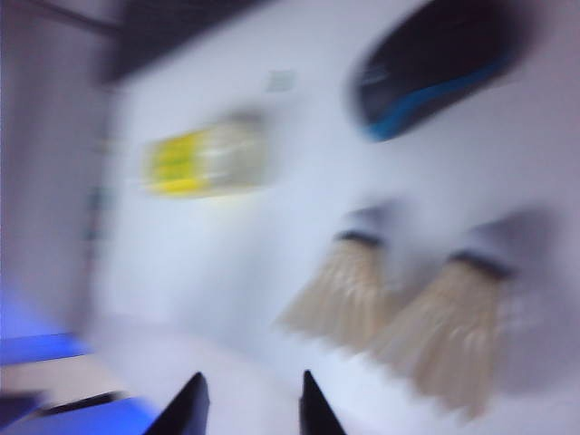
distance camera the blue-black mouse at (435,63)
Answer:
21.5 centimetres.
From the blue-black mouse at (435,63), how far is the spot at pixel (33,271)?
Answer:
74.6 centimetres.
Need depth of the spot at pixel (138,193) from the camera.
Answer:
55.4 centimetres.
between the spot at pixel (146,218) and the spot at pixel (33,271) which is further from camera
Answer:
The spot at pixel (33,271).
Range to the spot at pixel (472,222)?
Answer:
22.5 centimetres.
